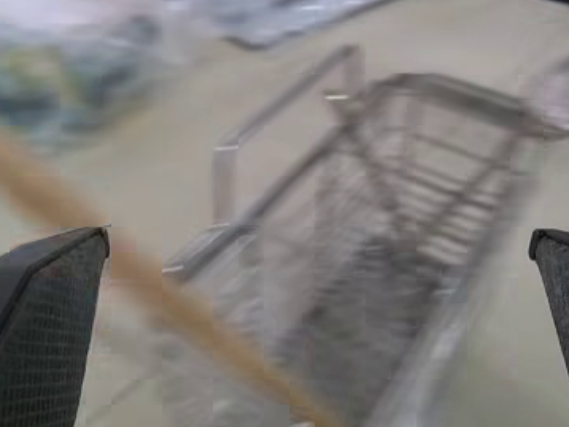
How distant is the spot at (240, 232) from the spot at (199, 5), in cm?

That's roughly 45.4 cm.

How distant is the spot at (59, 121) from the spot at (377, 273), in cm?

That's roughly 29.3 cm.

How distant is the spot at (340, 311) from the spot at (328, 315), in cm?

That's roughly 0.7 cm.

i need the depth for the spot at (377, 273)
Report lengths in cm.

The camera is 35.8 cm from the spot at (377, 273).

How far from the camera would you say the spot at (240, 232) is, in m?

The depth is 0.228 m.

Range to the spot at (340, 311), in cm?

About 34.9 cm from the camera.

